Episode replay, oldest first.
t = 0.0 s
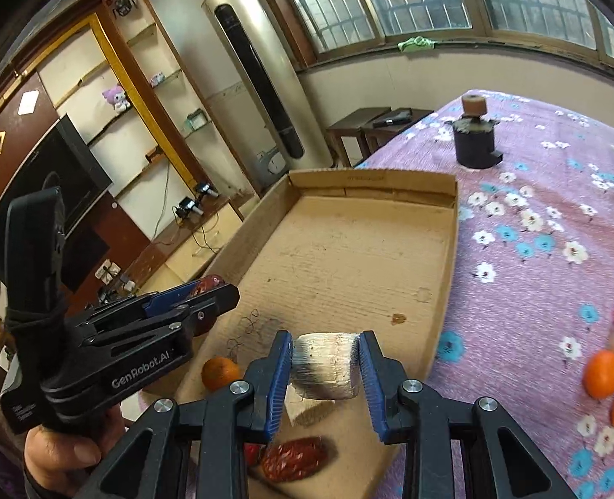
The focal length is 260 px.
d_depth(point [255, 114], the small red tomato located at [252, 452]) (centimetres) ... 176.7
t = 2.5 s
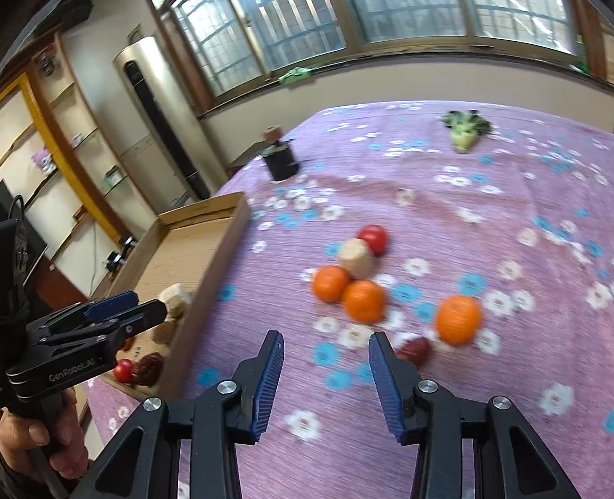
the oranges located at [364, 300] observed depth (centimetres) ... 18.5
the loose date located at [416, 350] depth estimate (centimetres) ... 15.1
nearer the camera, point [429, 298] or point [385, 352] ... point [385, 352]
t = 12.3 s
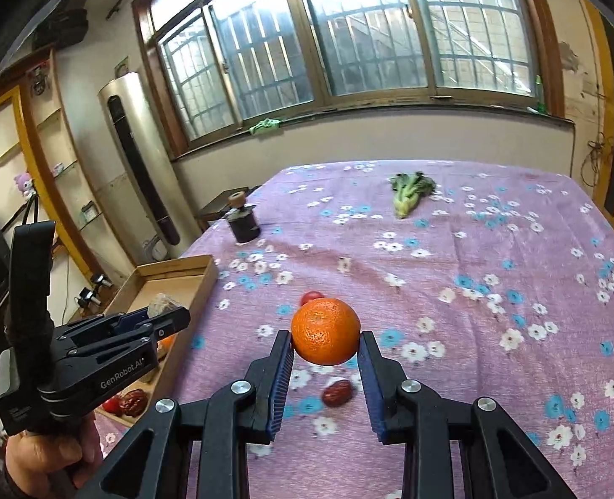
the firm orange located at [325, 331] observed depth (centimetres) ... 10.6
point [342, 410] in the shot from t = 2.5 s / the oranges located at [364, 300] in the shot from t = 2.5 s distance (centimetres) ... 8.2
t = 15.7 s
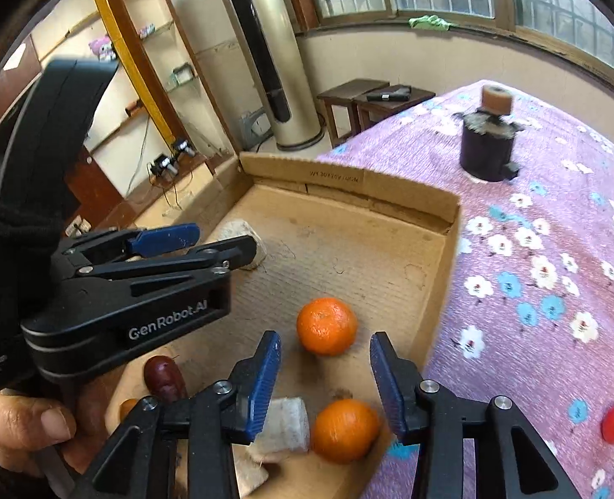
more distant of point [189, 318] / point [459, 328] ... point [459, 328]
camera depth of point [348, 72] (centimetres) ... 140.1
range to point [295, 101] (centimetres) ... 158.9
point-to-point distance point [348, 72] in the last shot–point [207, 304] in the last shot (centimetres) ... 179.2
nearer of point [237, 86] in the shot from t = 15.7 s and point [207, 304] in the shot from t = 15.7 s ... point [207, 304] in the shot from t = 15.7 s
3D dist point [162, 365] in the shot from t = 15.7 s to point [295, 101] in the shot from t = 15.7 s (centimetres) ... 182.3
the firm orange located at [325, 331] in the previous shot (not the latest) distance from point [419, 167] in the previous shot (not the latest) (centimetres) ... 62.5
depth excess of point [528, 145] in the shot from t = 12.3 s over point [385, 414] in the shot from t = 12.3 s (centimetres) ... 78.4
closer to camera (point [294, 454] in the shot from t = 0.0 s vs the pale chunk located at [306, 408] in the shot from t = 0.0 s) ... point [294, 454] in the shot from t = 0.0 s
